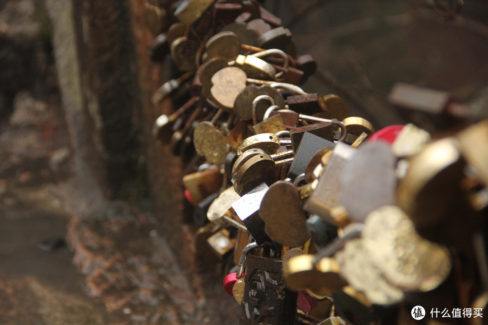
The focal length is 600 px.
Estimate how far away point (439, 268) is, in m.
0.292
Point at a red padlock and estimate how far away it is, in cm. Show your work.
Location: (386, 134)
Opposite edges: (368, 140), (404, 126)
Size in pixels = √((404 - 368)² + (140 - 126)²) = 39 px
Real size ≈ 2.3 cm
Distance = focal length × real size / size in pixels = 600 × 2.3 / 39 = 35.4 cm
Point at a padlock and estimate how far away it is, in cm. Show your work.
Location: (438, 195)
Opposite edges: (427, 144), (450, 244)
Size in pixels = √((450 - 427)² + (244 - 144)²) = 103 px
Real size ≈ 4.7 cm
Distance = focal length × real size / size in pixels = 600 × 4.7 / 103 = 27.4 cm
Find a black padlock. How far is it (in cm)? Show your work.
Location: (307, 153)
Opposite edges: (288, 176), (320, 136)
Size in pixels = √((320 - 288)² + (176 - 136)²) = 51 px
Real size ≈ 3.4 cm
Distance = focal length × real size / size in pixels = 600 × 3.4 / 51 = 40.0 cm
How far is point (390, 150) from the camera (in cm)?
29.6
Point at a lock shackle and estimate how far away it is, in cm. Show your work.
Location: (340, 241)
Opposite edges: (312, 262), (363, 224)
Size in pixels = √((363 - 312)² + (262 - 224)²) = 64 px
Real size ≈ 3.3 cm
Distance = focal length × real size / size in pixels = 600 × 3.3 / 64 = 30.9 cm
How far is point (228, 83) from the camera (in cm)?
52.9
